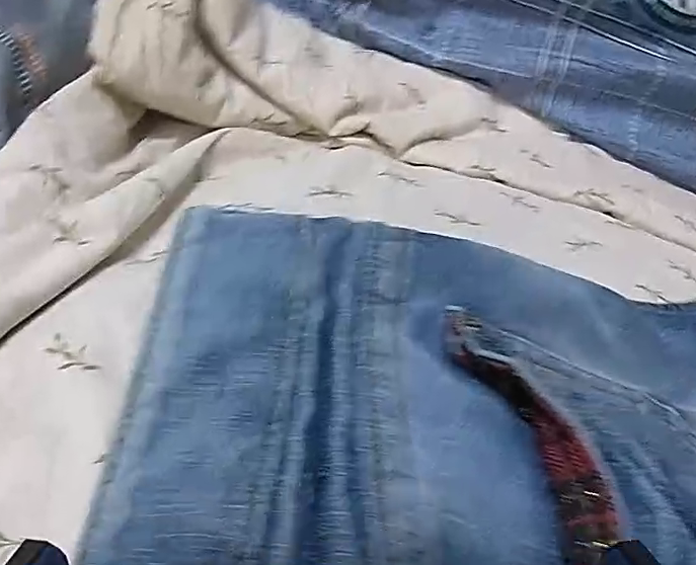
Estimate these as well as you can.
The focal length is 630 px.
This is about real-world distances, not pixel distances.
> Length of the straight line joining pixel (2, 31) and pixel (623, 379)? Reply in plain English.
Roughly 33.2 cm.
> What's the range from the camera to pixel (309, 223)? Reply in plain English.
Roughly 19.4 cm.
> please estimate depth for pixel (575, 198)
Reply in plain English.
The camera is 36.6 cm from pixel (575, 198).
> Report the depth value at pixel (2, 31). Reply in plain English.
Around 27.8 cm.
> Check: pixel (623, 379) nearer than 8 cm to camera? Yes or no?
no
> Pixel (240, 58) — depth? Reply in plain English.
Close to 35.0 cm.
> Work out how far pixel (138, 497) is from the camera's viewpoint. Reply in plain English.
Roughly 12.5 cm.
